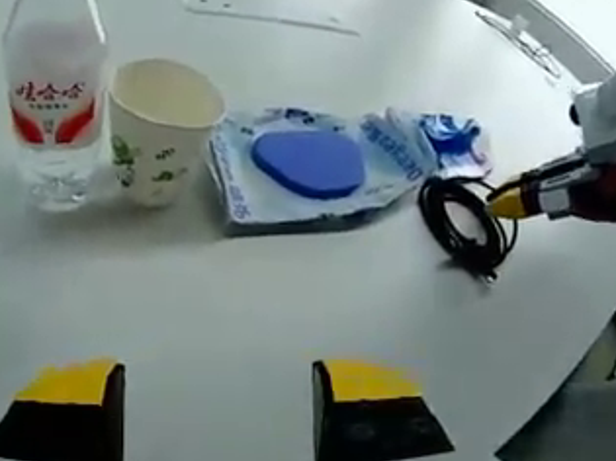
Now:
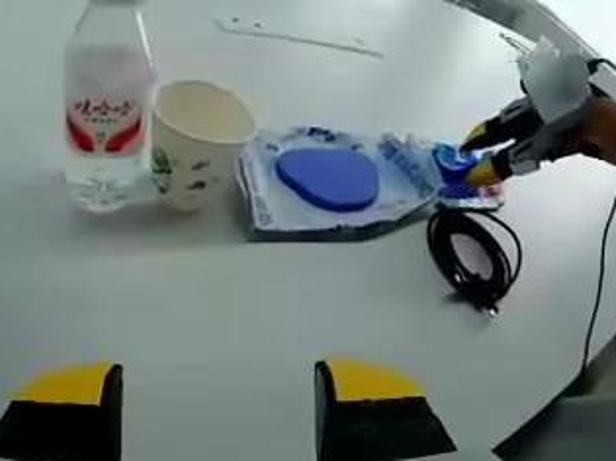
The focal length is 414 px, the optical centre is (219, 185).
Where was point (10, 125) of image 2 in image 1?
out of view
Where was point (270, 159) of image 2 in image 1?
[245, 144]
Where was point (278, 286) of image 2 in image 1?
[260, 285]
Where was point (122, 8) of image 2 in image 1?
out of view
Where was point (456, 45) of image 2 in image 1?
[432, 24]
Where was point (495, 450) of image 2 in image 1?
[503, 446]
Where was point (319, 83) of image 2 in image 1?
[294, 62]
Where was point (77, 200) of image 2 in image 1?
[32, 198]
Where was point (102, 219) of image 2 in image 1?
[62, 219]
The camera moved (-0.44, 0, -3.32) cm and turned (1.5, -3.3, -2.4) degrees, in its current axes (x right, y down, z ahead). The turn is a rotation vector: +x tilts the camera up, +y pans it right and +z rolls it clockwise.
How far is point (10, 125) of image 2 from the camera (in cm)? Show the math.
Match in image 1: out of view, so can't triangulate
Estimated depth: about 33.3 cm
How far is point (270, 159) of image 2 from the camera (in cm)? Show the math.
Match in image 1: (245, 144)
Lens distortion: small
Corrected for the turn = (245, 144) rotated by (-1.5, 3.3, 2.4) degrees = (270, 156)
Shift in y = 156 - 159 = -3 px, too small to triangulate
Estimated depth: about 36.5 cm
